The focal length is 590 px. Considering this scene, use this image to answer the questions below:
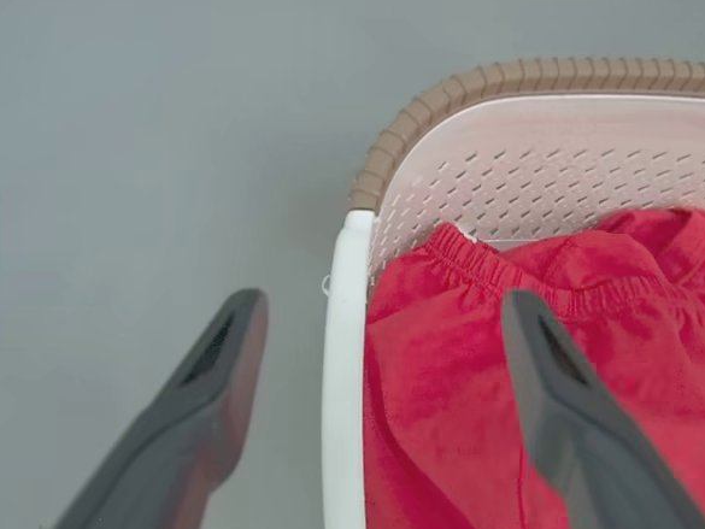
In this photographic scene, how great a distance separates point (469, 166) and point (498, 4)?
0.658 ft

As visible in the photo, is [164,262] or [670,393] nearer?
[670,393]

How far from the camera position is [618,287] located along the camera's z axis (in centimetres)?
24.1

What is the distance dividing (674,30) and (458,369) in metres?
0.307

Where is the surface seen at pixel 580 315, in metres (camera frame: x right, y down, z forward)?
(0.095, 0.021, 0.245)

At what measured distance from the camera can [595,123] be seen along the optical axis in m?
0.218

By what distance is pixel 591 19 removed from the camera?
1.241ft

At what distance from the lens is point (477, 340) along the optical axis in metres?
0.230

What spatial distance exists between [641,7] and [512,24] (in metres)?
0.095

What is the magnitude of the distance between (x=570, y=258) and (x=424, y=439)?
0.105 metres

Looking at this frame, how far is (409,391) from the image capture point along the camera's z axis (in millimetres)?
214

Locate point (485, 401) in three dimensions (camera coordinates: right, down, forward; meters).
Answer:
(0.048, 0.050, 0.212)

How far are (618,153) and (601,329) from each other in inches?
2.79

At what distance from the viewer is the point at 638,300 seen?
235 millimetres

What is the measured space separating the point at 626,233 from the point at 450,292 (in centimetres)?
9.2

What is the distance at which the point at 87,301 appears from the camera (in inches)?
11.84

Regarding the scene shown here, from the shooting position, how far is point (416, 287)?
239 millimetres

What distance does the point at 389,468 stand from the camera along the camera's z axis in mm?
204

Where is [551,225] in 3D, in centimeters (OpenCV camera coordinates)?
(9.1, -1.8, 27.1)
